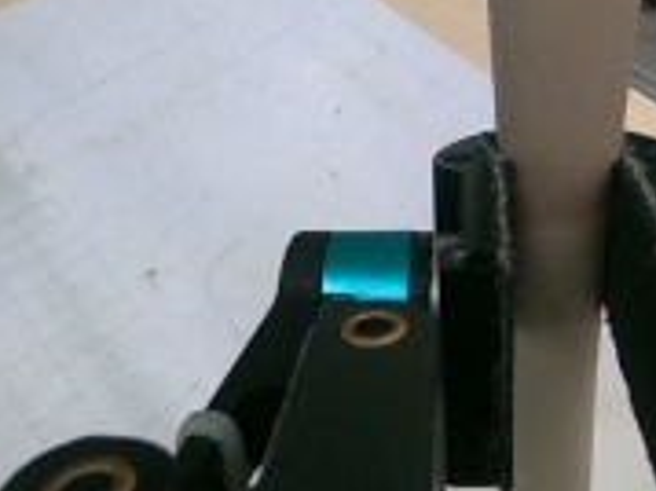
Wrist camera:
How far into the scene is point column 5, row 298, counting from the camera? I'd estimate 49.2 cm.
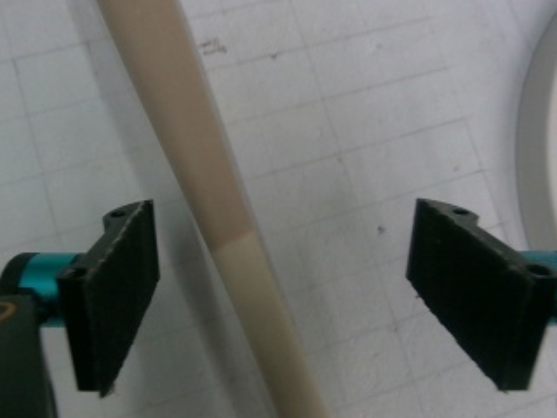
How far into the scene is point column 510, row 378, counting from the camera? I'd estimate 7.4 cm.
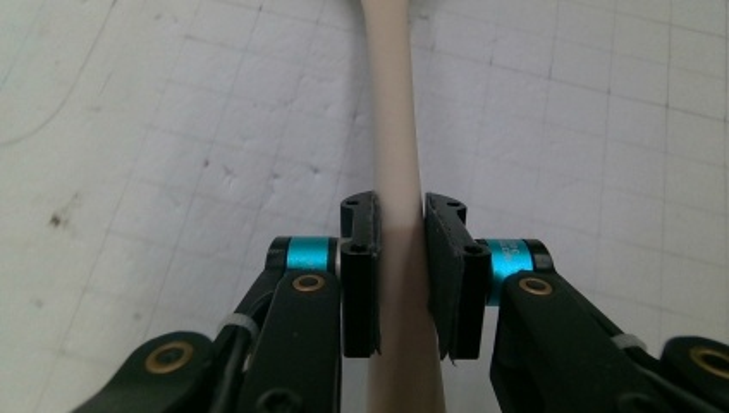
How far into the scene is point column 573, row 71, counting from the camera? I'd estimate 15.0 cm.
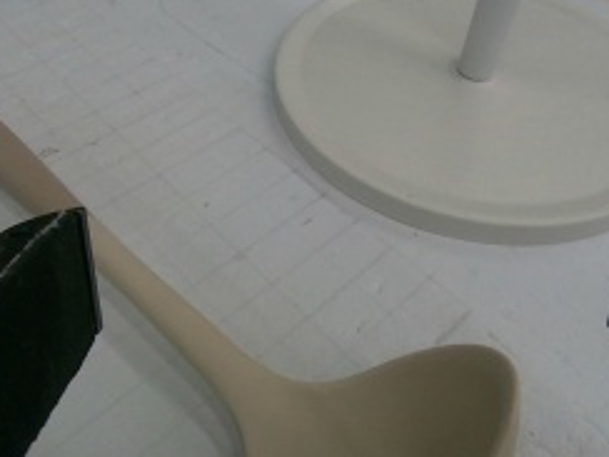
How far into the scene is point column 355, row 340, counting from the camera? I'd estimate 19.7 cm.
